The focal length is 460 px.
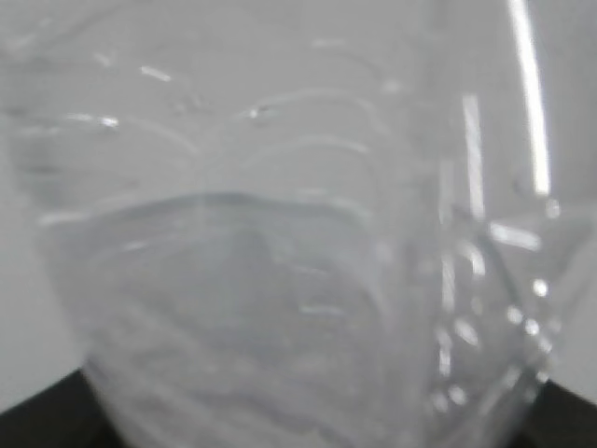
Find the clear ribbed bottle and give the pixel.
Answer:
(281,234)

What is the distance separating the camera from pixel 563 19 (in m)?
0.311
